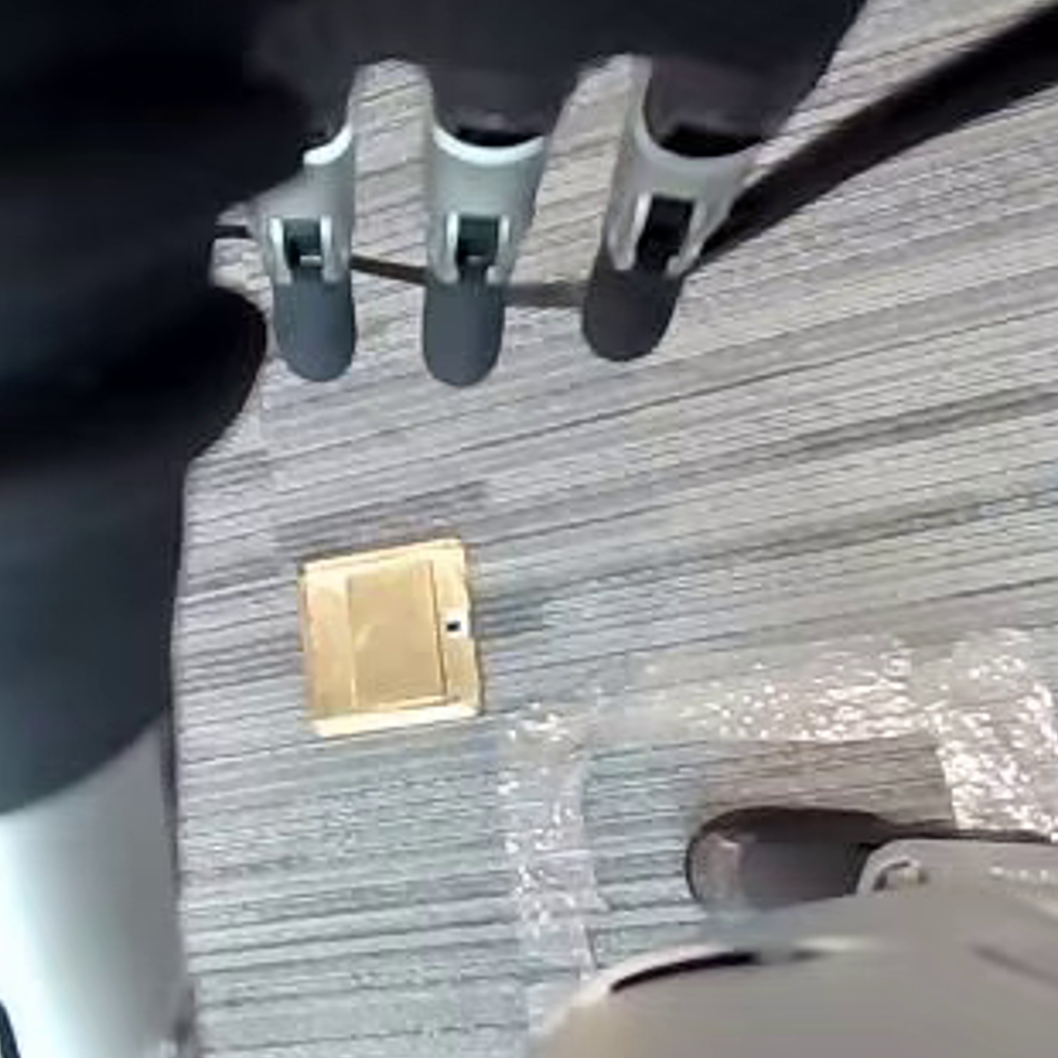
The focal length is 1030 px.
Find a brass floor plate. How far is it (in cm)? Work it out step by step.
Pixel: (383, 639)
Edge pixels: (379, 551), (397, 724)
Size in pixels = √((397 - 379)² + (724 - 551)²) = 174 px
True size ≈ 11.4 cm
Depth = focal length · true size / size in pixels = 1030 · 11.4 / 174 = 67.5 cm
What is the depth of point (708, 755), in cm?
59.8
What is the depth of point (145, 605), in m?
0.065
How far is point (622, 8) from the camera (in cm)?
7.0
